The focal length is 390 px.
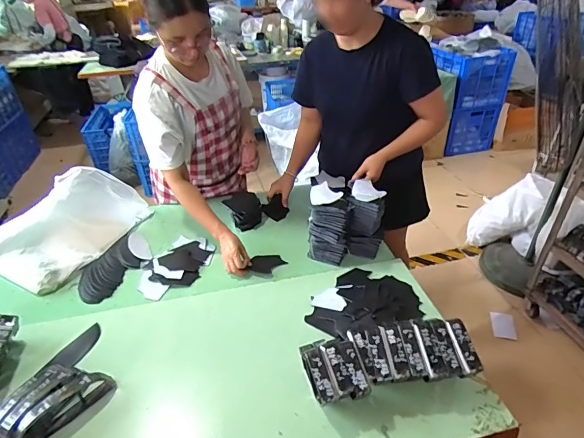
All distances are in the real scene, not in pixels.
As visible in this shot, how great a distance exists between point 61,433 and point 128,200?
753 millimetres

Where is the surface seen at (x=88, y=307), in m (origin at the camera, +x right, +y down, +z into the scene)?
(-0.547, 0.236, 1.043)

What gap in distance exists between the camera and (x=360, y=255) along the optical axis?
1.186 m

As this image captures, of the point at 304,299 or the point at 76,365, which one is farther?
the point at 304,299

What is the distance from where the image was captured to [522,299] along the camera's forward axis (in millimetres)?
1932

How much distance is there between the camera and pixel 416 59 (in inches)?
44.96

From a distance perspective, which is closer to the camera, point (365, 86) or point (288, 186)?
point (365, 86)

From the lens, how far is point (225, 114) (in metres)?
1.292

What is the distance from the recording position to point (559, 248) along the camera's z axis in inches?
65.97

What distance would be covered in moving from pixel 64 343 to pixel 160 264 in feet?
1.065

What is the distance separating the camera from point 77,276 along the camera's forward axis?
1.121 m

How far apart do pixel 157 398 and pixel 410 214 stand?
102.7cm

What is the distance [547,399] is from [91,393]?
169.2cm

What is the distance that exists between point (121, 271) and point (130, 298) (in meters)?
0.137

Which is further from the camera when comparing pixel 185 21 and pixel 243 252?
pixel 243 252

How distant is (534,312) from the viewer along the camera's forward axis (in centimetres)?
188.7

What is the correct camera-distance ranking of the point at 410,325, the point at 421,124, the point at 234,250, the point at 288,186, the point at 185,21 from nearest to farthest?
the point at 410,325
the point at 185,21
the point at 234,250
the point at 421,124
the point at 288,186

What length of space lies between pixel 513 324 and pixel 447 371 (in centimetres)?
130.6

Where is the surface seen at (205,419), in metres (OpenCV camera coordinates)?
(-0.178, 0.411, 0.795)

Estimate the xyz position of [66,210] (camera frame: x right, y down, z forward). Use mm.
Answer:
(-692, -27, 1195)

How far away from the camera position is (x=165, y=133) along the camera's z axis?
44.84 inches

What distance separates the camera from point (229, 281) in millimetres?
1113

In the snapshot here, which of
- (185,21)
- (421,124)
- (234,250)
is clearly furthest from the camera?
(421,124)
